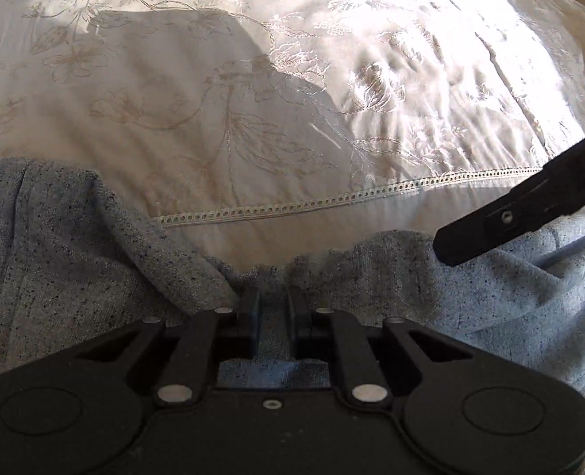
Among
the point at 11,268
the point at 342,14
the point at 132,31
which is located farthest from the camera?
the point at 342,14

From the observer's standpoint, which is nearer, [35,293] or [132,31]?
[35,293]

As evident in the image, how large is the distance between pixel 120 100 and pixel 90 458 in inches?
9.26

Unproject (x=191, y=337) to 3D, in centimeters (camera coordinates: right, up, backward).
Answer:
(-2.7, -2.7, -8.3)

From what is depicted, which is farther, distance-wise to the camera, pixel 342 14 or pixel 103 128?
pixel 342 14

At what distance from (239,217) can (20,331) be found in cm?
14.3

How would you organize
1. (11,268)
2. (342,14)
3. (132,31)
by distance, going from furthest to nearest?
(342,14) → (132,31) → (11,268)

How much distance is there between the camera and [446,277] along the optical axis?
156mm

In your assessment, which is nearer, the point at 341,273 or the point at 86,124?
the point at 341,273

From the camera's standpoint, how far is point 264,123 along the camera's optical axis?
0.676ft

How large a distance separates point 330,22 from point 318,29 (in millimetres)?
29

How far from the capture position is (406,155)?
217 mm

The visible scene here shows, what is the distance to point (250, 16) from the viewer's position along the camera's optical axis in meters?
0.272

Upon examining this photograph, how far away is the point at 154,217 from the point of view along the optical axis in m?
0.176

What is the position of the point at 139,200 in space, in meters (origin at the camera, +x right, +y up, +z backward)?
(-0.090, 0.021, -0.179)

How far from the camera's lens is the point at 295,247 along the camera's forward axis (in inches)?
7.17

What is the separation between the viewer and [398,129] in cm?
22.6

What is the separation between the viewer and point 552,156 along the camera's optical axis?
256mm

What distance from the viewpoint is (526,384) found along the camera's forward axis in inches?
2.18

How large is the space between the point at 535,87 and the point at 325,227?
390 millimetres

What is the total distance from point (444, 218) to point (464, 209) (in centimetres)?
2.1

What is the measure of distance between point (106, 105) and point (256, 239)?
0.505 ft

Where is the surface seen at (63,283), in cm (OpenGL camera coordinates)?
(-12.1, -2.6, -14.2)
